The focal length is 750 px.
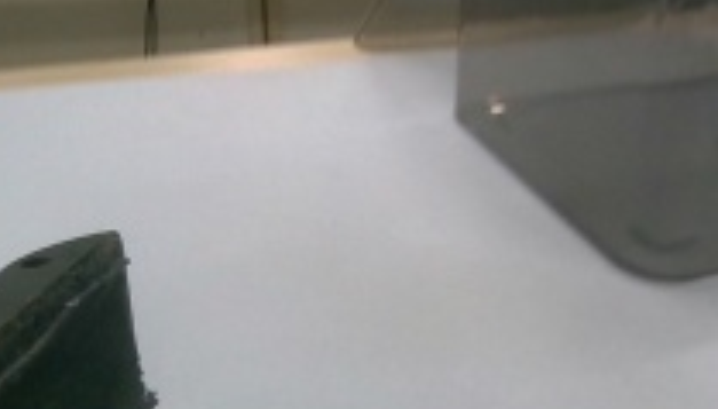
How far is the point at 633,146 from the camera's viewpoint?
23.3 centimetres

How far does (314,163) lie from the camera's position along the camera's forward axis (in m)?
0.32

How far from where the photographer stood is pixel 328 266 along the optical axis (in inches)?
9.90

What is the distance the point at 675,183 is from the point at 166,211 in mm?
179

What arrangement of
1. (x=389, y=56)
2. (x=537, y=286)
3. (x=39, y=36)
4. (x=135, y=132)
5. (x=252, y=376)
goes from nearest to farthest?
(x=252, y=376), (x=537, y=286), (x=135, y=132), (x=389, y=56), (x=39, y=36)

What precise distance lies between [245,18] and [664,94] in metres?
1.38

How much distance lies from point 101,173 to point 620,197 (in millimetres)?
201

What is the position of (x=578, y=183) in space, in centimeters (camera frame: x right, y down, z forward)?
(8.0, -0.7, 26.5)

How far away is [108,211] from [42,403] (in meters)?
0.22

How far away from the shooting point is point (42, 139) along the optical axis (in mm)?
334

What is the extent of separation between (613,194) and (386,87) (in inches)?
6.74

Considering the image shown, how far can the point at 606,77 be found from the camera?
0.785 ft

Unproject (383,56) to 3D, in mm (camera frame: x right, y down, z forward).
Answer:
(15, -86, 434)

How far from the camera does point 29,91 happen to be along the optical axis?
0.38 metres

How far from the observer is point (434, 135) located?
34.2 centimetres

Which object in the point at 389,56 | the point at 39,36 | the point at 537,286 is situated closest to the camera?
the point at 537,286

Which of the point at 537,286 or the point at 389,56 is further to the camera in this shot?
the point at 389,56

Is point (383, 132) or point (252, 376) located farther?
point (383, 132)

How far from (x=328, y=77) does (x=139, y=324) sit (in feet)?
0.69

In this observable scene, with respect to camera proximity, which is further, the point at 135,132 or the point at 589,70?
the point at 135,132

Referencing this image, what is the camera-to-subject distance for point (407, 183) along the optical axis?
0.987ft

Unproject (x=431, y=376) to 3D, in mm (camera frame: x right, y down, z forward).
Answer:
(20, 48, 206)

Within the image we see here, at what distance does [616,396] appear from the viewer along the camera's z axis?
0.651ft
